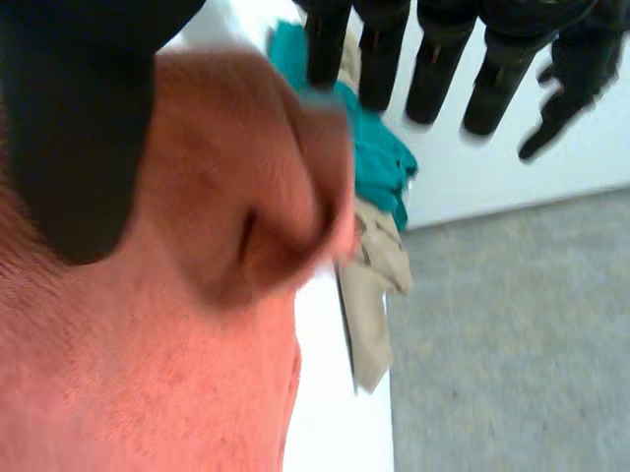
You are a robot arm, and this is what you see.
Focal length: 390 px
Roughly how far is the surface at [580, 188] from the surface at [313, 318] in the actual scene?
It's about 65.8 cm.

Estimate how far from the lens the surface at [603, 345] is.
56.4 cm from the camera.

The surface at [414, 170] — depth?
The camera is 63.2 cm from the surface at [414, 170].

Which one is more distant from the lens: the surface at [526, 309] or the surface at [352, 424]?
That would be the surface at [526, 309].

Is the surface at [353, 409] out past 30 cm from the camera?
yes

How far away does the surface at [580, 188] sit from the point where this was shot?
73.5 cm, roughly.

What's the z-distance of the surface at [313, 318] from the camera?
Estimated at 35.5 cm.

